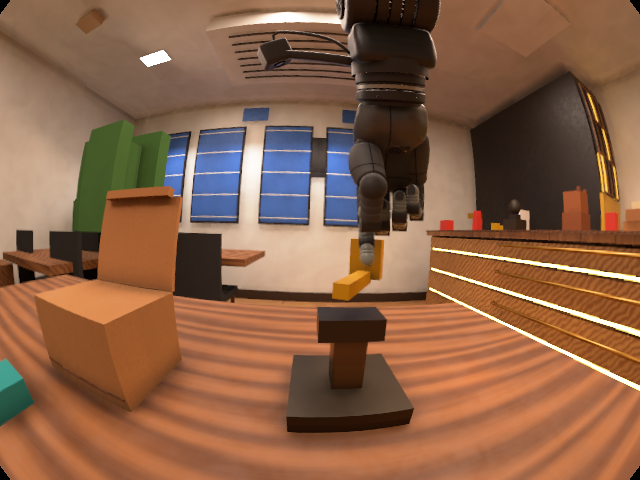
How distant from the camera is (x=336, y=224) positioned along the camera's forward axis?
3.225 metres

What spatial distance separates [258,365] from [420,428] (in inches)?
9.44

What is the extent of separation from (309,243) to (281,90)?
225.1cm

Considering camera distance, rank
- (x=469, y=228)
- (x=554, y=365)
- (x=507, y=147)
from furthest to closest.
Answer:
1. (x=469, y=228)
2. (x=507, y=147)
3. (x=554, y=365)

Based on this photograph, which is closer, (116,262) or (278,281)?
(116,262)

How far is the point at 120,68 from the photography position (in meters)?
1.629

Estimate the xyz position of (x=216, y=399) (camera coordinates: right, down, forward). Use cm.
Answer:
(-12.3, 19.0, 21.8)

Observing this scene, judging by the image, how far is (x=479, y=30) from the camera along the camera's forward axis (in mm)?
1204

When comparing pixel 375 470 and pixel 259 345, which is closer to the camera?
pixel 375 470

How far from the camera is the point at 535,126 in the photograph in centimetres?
176.9

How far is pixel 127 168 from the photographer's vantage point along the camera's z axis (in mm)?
1127

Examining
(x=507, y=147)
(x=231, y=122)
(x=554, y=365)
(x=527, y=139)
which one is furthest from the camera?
(x=231, y=122)

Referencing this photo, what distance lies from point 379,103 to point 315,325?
0.446 meters

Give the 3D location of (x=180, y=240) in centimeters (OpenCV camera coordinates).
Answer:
(-103.8, 0.4, 154.7)

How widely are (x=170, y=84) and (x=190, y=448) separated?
3773mm

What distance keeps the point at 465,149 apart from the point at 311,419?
438.6 centimetres

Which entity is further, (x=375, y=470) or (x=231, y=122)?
(x=231, y=122)

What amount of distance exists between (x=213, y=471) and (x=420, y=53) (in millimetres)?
369

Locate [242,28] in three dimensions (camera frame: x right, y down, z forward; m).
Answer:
(-0.685, -1.870, 1.412)

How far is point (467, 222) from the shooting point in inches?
132.59

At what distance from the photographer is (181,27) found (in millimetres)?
1367

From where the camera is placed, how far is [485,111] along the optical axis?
8.768 feet

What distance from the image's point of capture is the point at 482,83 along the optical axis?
6.723 ft
